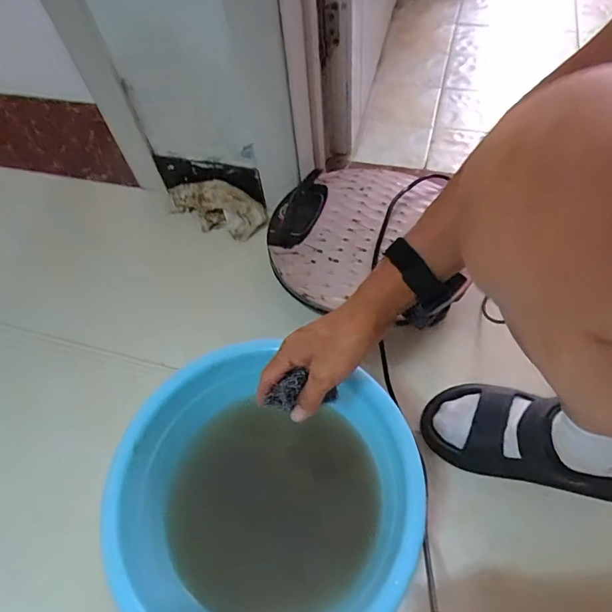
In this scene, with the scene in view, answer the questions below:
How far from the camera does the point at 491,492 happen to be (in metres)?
0.559

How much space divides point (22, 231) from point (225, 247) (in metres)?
0.370

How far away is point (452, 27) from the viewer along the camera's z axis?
1.124m

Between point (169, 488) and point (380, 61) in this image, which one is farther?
point (380, 61)

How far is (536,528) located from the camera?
1.766 ft

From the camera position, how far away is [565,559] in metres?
0.527

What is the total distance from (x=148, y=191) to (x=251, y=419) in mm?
493

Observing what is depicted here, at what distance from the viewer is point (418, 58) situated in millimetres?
1070

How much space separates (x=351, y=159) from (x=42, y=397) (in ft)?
2.181

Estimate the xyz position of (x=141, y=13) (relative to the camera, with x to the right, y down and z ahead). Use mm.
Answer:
(-184, -326, 498)

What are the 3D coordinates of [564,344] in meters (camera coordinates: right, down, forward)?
(0.137, 0.021, 0.236)

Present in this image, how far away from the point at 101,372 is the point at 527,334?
24.40 inches

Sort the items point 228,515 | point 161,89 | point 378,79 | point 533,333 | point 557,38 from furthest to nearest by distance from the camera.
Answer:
1. point 557,38
2. point 378,79
3. point 161,89
4. point 228,515
5. point 533,333

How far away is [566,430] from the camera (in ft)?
1.620

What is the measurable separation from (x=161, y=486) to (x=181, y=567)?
0.093 m

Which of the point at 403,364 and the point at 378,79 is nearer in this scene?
the point at 403,364

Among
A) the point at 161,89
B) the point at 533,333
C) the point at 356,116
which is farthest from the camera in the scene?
the point at 356,116

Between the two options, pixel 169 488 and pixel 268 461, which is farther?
pixel 268 461

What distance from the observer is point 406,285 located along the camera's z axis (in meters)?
0.374

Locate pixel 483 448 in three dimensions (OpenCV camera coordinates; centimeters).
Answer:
(22.0, 17.7, 55.2)

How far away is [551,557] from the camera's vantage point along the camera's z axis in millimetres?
528

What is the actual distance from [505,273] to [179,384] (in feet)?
1.332

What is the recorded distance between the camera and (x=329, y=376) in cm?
39.4
